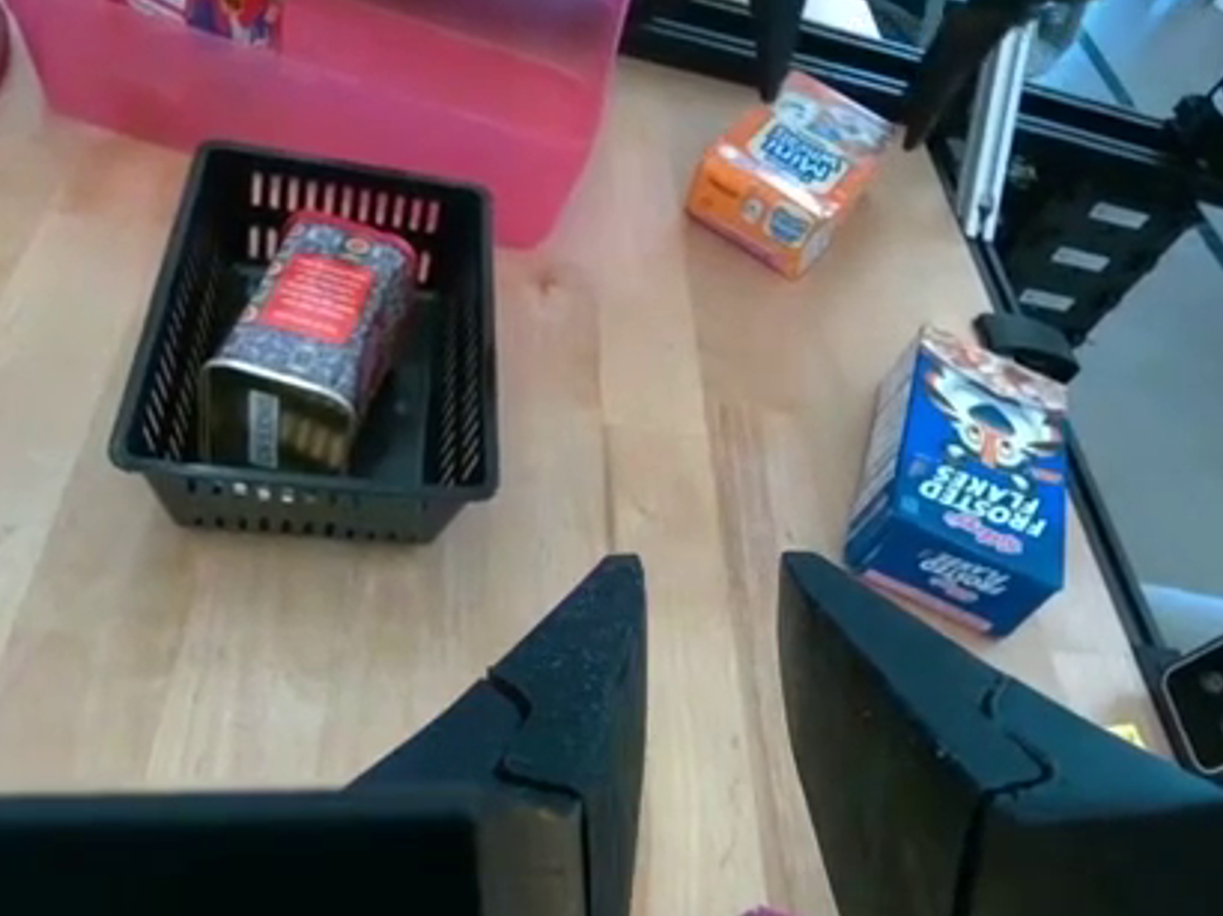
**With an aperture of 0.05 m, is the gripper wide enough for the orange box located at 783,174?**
No.

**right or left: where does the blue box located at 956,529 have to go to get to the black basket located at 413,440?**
Left.

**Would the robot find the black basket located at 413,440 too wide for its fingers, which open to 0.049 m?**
Yes.

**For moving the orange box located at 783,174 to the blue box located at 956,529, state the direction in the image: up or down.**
Down.

